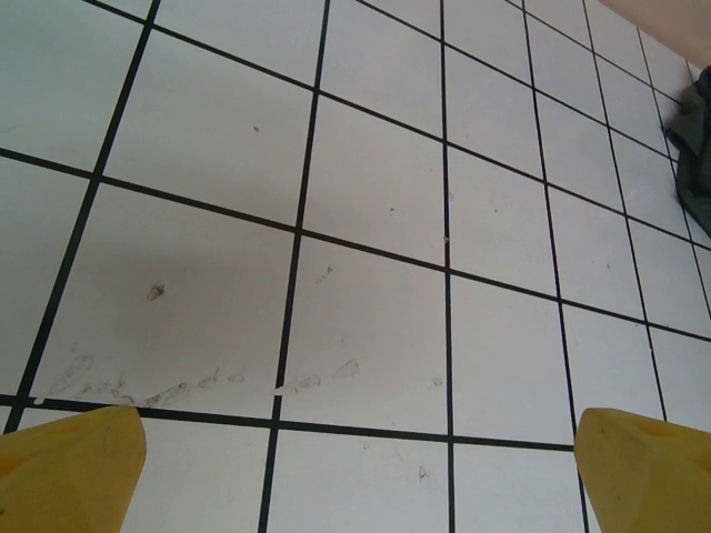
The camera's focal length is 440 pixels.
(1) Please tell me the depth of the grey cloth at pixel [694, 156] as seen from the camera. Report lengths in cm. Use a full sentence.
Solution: From where the picture was taken, the grey cloth at pixel [694, 156] is about 47.5 cm away.
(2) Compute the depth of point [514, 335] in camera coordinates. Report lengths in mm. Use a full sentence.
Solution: The distance between the lens and point [514, 335] is 285 mm.
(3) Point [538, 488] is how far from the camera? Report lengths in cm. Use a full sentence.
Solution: The range from the camera to point [538, 488] is 25.4 cm.
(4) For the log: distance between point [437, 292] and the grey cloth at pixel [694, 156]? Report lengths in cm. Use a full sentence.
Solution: The direct distance between point [437, 292] and the grey cloth at pixel [694, 156] works out to 40.7 cm.
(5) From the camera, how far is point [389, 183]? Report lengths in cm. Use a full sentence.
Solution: The camera is separated from point [389, 183] by 27.9 cm.
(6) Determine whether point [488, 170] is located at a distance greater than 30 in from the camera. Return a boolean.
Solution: False
